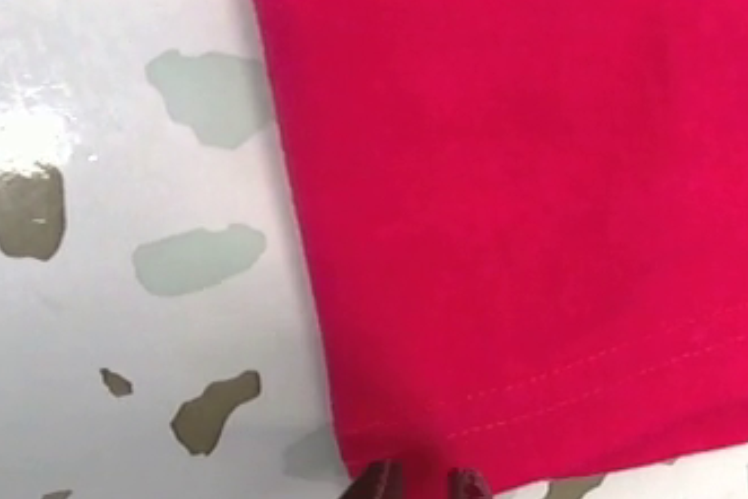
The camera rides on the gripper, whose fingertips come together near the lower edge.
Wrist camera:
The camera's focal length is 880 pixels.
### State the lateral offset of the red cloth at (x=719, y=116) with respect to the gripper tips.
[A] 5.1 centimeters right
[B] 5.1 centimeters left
A

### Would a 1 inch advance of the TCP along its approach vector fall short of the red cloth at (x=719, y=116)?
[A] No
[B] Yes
B

